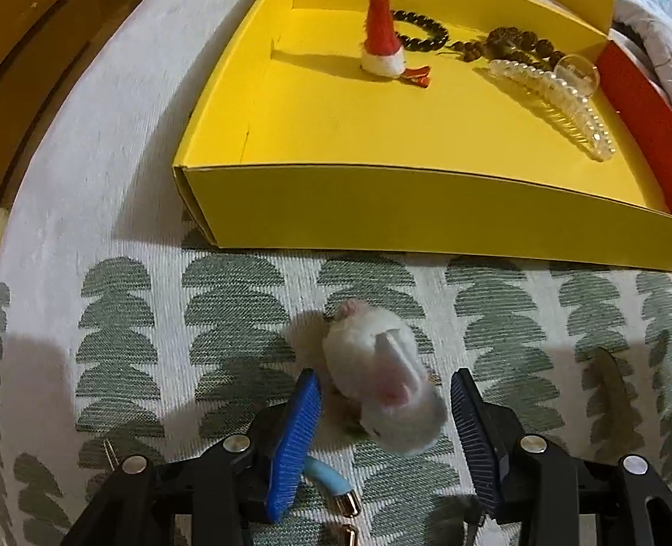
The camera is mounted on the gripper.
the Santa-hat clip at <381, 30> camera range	18 centimeters
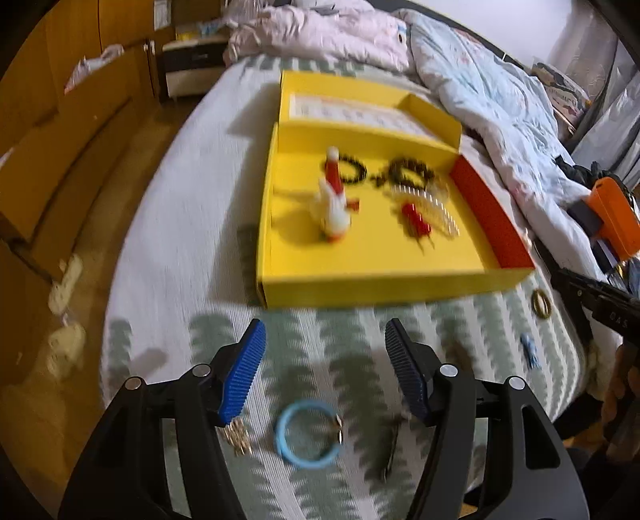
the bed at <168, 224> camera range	26 centimeters
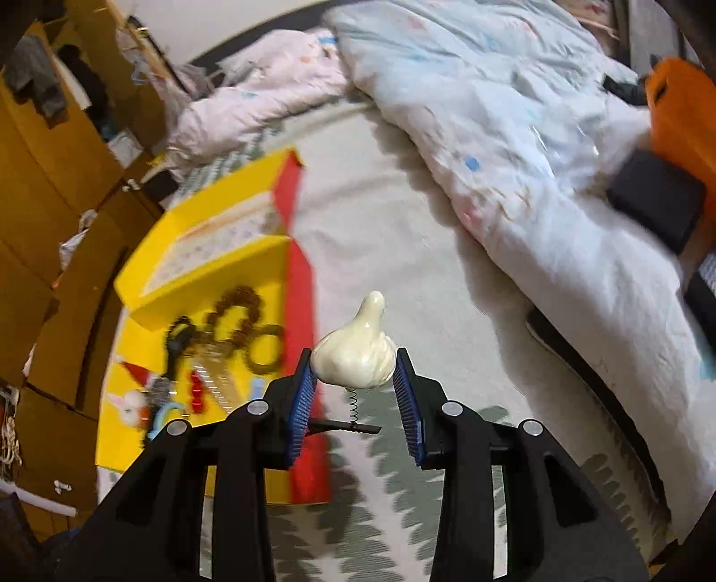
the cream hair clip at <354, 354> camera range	10 centimeters
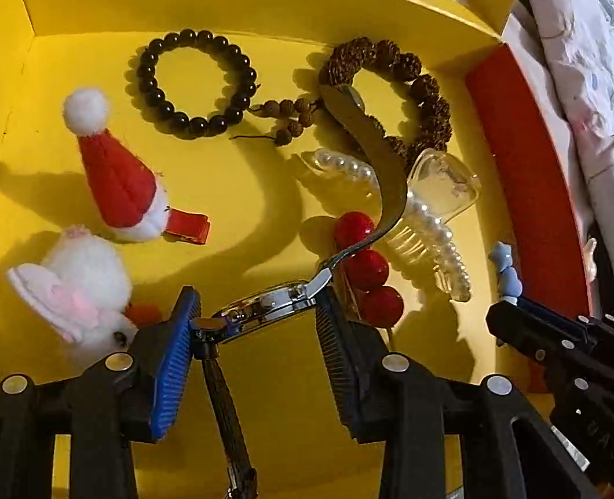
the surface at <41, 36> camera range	14 centimeters
